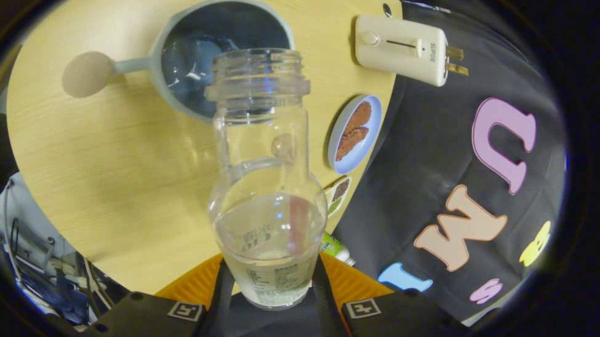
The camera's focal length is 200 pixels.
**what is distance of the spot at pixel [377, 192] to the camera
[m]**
0.808 meters

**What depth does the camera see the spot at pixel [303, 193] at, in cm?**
8.9 centimeters

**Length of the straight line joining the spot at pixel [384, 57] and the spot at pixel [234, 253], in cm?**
38.6 centimeters

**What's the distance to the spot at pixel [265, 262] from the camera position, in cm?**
8.6 centimeters

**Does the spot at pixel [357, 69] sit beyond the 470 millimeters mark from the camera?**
No

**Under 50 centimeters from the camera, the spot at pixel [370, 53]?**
Yes

